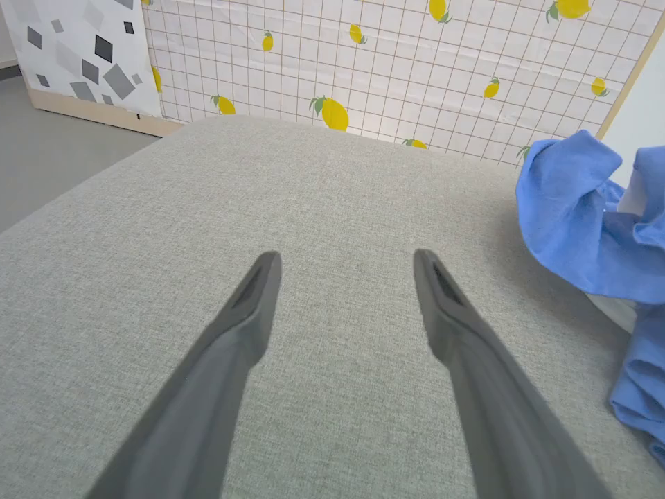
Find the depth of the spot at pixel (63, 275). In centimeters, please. Approximately 22.6 cm
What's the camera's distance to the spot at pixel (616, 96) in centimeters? Approximately 73.9 cm
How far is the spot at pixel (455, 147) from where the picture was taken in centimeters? Approximately 90.4 cm
